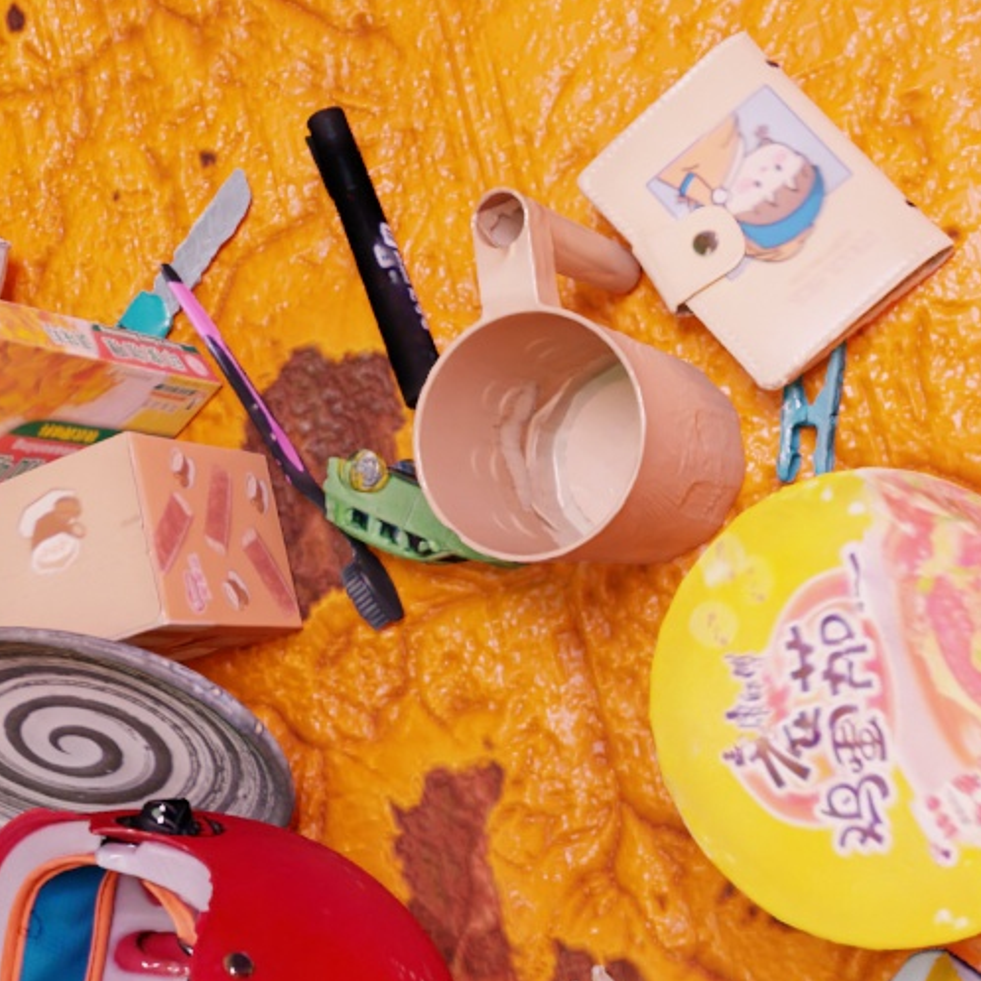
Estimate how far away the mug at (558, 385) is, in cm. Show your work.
Endpoints: (508, 189), (508, 562)
Actual span ~ 13.1 cm
Apparent span = 562 - 189 = 373 px
Focal length ~ 1810 px
Distance = focal length * actual span / apparent span = 1810 * 13.1 / 373 = 63.6 cm
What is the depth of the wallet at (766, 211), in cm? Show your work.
Endpoints: (649, 104), (867, 325)
Actual span ~ 11.0 cm
Apparent span = sqrt((867 - 649)**2 + (325 - 104)**2) = 310 px
Distance = focal length * actual span / apparent span = 1810 * 11.0 / 310 = 64.2 cm
